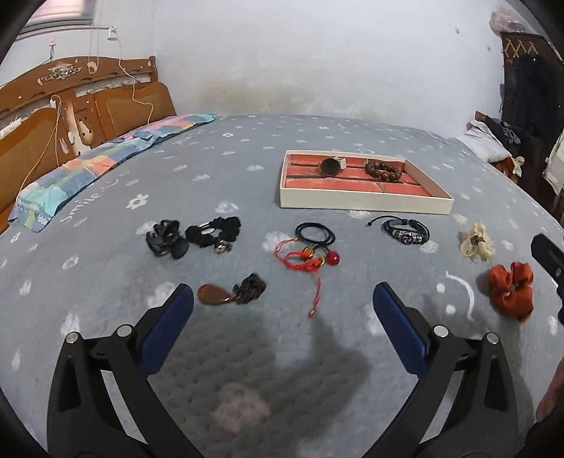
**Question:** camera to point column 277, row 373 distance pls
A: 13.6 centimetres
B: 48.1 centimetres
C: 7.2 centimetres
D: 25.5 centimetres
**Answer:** A: 13.6 centimetres

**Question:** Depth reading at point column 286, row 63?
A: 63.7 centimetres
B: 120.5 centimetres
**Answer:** B: 120.5 centimetres

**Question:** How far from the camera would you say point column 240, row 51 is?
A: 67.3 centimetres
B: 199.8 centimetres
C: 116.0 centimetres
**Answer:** C: 116.0 centimetres

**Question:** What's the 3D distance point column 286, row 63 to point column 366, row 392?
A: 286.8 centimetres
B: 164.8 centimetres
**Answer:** B: 164.8 centimetres

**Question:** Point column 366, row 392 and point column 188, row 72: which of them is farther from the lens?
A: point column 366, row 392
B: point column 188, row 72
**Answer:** B: point column 188, row 72

